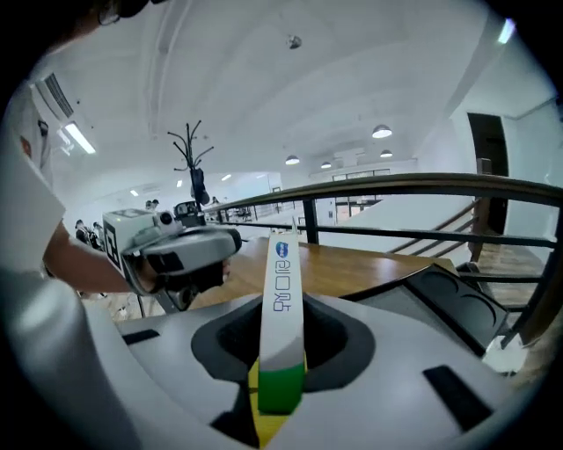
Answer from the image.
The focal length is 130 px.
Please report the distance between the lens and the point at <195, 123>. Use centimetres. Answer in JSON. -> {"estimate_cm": 352.6}
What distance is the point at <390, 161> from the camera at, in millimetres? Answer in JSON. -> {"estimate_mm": 6375}
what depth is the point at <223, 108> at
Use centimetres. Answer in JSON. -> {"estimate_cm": 328.8}
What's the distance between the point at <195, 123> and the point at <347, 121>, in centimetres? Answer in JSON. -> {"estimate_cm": 611.3}
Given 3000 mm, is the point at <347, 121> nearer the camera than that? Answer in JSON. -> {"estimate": false}
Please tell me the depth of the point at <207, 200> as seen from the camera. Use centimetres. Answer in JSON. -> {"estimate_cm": 125.3}
